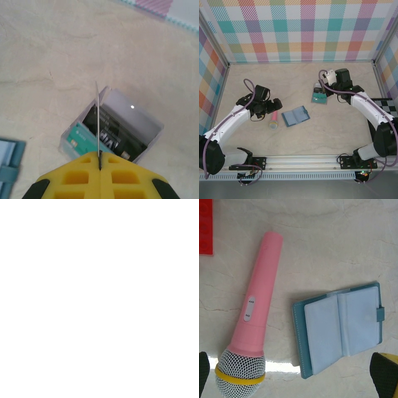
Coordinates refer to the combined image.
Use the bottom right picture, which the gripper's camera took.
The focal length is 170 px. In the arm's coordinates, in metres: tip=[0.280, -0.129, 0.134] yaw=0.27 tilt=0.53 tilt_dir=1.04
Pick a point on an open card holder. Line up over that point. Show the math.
Open card holder: pixel (339, 328)
Spot straight below the gripper: (257, 326)
Error right in the picture ≈ 0.121 m
Error up in the picture ≈ -0.022 m
Picture right, in the arm's axes = (cos(yaw), sin(yaw)) = (cos(0.27), sin(0.27)) = (0.964, 0.267)
Picture up, in the arm's axes = (-sin(yaw), cos(yaw)) = (-0.267, 0.964)
Move = error right * picture right + error up * picture up = 0.121 * (0.964, 0.267) + (-0.022) * (-0.267, 0.964) = (0.123, 0.011) m
New position = tip + move = (0.280, -0.129) + (0.123, 0.011) = (0.403, -0.118) m
Distance to move = sqrt(0.123^2 + 0.011^2) = 0.123 m
Lined up before the move (within 0.02 m)? 0.123 >= 0.02, so no
